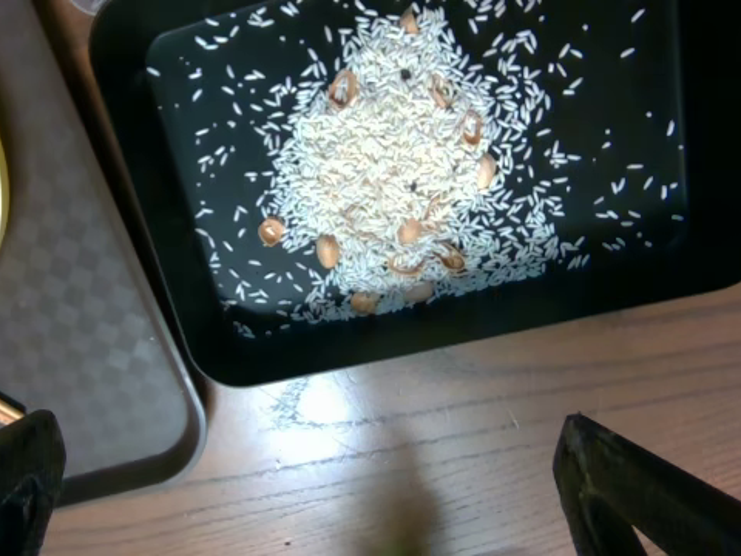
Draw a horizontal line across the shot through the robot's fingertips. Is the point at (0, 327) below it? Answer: no
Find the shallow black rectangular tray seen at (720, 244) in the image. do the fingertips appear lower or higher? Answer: lower
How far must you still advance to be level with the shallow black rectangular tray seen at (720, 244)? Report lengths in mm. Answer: 152mm
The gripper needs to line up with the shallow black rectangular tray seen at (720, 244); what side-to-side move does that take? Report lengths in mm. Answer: right 200mm
